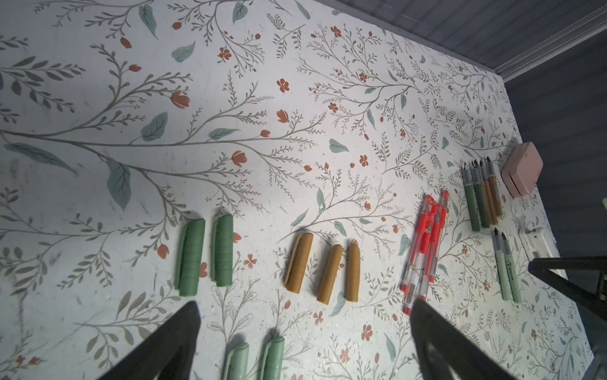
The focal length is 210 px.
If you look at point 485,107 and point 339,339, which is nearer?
point 339,339

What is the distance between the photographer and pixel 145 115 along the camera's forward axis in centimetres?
18.8

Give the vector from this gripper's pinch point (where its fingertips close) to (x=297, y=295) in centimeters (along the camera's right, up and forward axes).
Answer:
(-0.6, -5.0, 12.2)

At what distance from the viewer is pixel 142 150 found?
18.2cm

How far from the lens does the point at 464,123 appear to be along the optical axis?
1.490 ft

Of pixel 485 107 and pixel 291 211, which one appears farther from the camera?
pixel 485 107

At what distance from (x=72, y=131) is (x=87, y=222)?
2.66 inches

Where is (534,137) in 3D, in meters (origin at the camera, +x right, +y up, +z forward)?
(0.657, 0.139, 0.603)

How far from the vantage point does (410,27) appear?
1.500 feet

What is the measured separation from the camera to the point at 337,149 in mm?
281

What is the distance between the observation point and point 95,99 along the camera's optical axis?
0.17 meters

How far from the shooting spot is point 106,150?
0.560 feet

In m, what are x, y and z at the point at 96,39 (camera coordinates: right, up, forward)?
(-0.178, 0.121, 0.183)

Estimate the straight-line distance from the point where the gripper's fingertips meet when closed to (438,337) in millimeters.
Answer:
52

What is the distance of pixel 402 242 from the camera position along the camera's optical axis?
30.0cm

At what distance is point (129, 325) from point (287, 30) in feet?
1.10

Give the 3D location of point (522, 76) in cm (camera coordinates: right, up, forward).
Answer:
(63.8, 30.9, 61.7)

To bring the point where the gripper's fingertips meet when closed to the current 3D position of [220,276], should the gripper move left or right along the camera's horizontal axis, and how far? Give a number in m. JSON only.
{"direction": "left", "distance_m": 0.070}

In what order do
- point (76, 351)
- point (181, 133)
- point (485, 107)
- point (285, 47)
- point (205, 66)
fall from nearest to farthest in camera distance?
point (76, 351) → point (181, 133) → point (205, 66) → point (285, 47) → point (485, 107)

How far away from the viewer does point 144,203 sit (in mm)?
175

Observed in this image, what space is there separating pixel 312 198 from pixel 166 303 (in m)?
0.16

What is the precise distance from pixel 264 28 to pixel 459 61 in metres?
0.49

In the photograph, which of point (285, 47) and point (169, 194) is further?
point (285, 47)

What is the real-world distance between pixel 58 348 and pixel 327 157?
10.57 inches

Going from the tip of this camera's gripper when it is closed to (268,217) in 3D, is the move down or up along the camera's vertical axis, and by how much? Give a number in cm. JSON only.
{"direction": "up", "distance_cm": 2.4}

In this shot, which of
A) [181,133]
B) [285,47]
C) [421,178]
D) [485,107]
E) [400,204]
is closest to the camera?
[181,133]

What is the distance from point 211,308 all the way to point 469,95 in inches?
25.02
